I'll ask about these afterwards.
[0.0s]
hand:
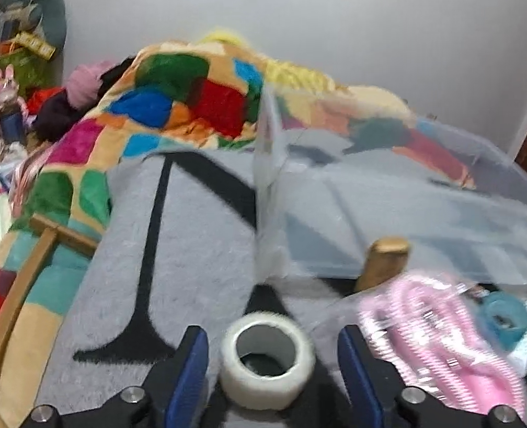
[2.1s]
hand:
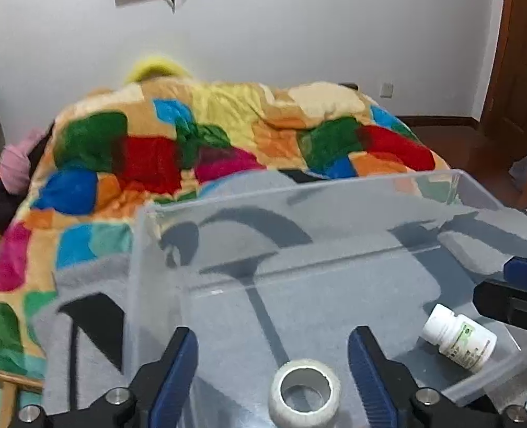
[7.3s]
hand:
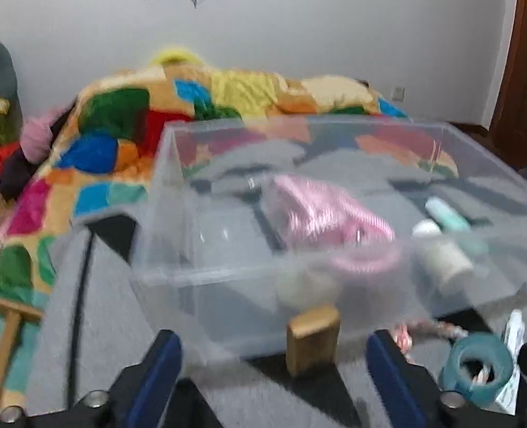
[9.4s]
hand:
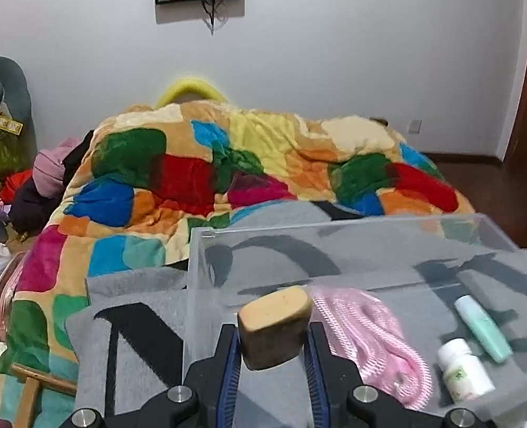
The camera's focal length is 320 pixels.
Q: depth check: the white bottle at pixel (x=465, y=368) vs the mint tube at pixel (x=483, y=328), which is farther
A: The mint tube is the farther one.
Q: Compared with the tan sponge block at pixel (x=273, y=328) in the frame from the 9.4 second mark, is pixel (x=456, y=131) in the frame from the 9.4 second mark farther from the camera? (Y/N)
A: Y
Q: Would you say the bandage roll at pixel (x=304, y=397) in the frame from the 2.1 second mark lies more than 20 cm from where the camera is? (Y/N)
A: N
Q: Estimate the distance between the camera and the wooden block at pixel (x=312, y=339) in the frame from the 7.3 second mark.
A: Roughly 13.2 cm from the viewpoint.
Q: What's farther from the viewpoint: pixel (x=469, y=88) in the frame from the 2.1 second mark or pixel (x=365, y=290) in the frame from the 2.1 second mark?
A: The more distant is pixel (x=469, y=88) in the frame from the 2.1 second mark.
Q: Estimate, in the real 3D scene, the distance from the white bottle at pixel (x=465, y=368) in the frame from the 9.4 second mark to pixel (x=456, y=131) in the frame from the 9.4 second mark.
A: Roughly 220.1 cm in a straight line.
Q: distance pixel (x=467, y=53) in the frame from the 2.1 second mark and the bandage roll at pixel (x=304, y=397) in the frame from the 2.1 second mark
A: approx 243.7 cm
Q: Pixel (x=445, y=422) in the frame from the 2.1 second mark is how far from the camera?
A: It's 5.5 cm away.
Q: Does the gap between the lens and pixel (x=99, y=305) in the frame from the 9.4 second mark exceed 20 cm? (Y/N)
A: Y
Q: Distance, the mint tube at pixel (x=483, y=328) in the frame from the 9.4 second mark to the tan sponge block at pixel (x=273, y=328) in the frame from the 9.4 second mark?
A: My estimate is 21.4 cm.
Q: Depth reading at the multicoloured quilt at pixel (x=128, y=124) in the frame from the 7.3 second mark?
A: It's roughly 59.4 cm from the lens.
